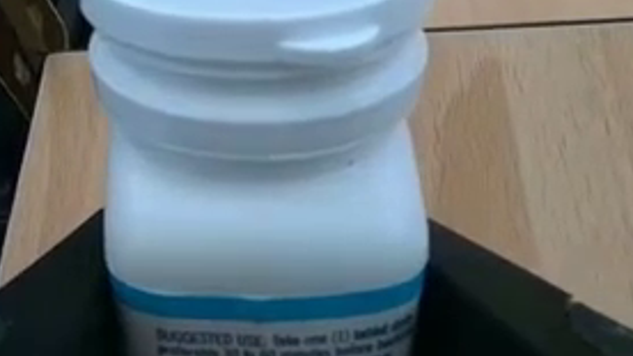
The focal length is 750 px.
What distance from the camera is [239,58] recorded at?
0.071 metres

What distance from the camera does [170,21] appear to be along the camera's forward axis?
0.070m

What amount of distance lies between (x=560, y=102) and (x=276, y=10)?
4.52 inches

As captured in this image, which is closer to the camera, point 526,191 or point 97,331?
point 97,331

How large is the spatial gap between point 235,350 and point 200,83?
3.0cm

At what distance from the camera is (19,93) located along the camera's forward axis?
0.190m

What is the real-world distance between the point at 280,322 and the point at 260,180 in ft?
0.052

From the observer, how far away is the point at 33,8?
0.670 ft

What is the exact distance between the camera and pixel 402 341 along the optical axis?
0.294 feet

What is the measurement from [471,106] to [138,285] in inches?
4.29

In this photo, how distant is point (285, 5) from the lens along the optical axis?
0.236ft

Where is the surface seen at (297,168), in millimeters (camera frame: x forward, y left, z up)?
(79, 2, 1)

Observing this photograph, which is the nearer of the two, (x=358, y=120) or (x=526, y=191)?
(x=358, y=120)

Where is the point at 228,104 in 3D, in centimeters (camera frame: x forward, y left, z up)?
(7.4, 0.9, 0.7)

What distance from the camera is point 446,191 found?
0.528 ft

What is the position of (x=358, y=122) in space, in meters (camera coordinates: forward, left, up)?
(0.078, -0.004, 0.006)

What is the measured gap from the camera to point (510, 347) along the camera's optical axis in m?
0.074

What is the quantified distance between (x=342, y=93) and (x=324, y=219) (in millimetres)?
14

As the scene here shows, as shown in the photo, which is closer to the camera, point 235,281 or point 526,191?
point 235,281

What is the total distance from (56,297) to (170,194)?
0.016 m

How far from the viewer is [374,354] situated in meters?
0.087
